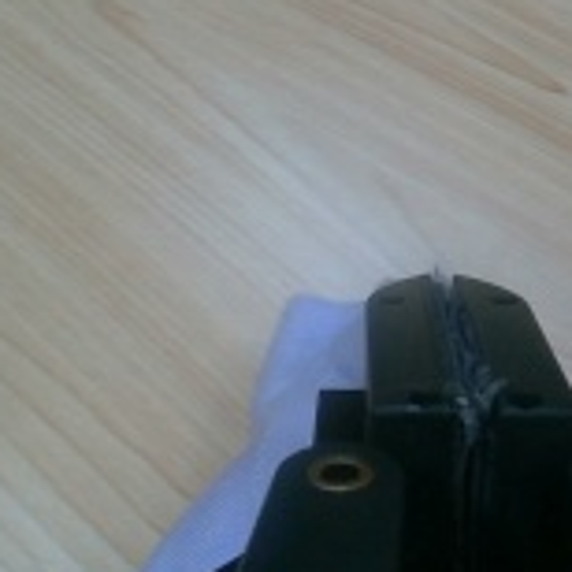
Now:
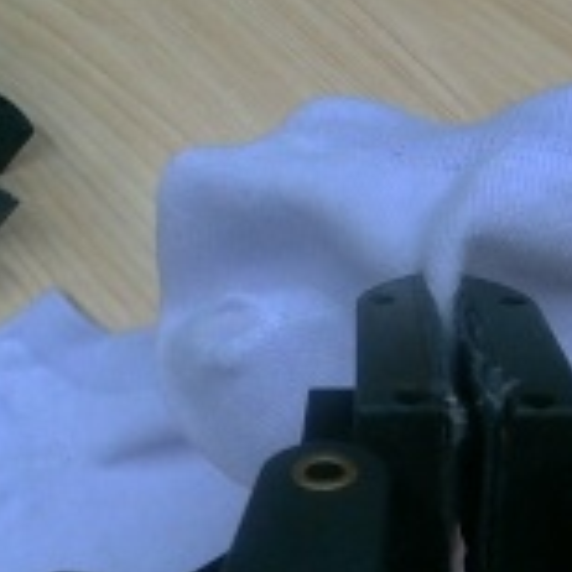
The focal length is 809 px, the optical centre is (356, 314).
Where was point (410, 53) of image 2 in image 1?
[244, 130]
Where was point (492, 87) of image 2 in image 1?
[351, 158]
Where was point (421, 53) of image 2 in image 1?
[258, 127]
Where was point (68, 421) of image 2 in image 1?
out of view
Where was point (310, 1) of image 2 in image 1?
[112, 79]
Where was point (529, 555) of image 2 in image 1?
on the gripper
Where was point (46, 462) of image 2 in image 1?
out of view
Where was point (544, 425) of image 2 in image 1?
on the gripper
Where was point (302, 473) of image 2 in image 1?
on the gripper
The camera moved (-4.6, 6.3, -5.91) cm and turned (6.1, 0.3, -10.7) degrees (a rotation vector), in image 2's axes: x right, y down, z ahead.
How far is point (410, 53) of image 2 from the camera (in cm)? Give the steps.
Same point in image 1: (244, 130)
Lens distortion: small
With the camera's turn undone = (244, 130) rotated by (-6.1, -0.3, 10.7) degrees = (269, 201)
Parallax in y = 201 - 53 = 148 px
Pixels from centre = 201 - 314 = -113 px
Depth = (focal length * move down - pixels from centre * move ahead) / parallax = (809 * 6.3 - (-113) * (-5.91)) / 148 = (5096.7 - 667.83) / 148 = 4428.87 / 148 = 29.9 cm
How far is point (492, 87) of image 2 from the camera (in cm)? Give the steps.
Same point in image 1: (351, 158)
Lens distortion: small
With the camera's turn undone = (351, 158) rotated by (-6.1, -0.3, 10.7) degrees = (368, 247)
Parallax in y = 247 - 87 = 160 px
Pixels from centre = 247 - 314 = -67 px
Depth = (focal length * move down - pixels from centre * move ahead) / parallax = (809 * 6.3 - (-67) * (-5.91)) / 160 = (5096.7 - 395.97) / 160 = 4700.73 / 160 = 29.4 cm
